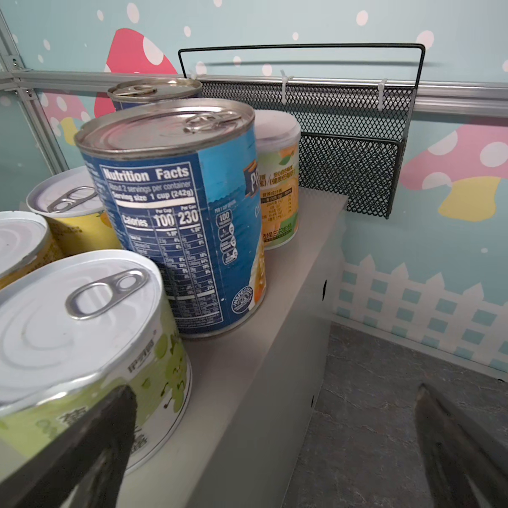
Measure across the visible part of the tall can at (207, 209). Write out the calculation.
Actual size ≈ 7.2 cm
Opposite edges: (119, 239), (259, 192)
Apparent size = √((259 − 119)² + (239 − 192)²) = 148 px
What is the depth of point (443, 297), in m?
0.519
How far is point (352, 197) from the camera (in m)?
0.311
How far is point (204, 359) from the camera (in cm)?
16.4
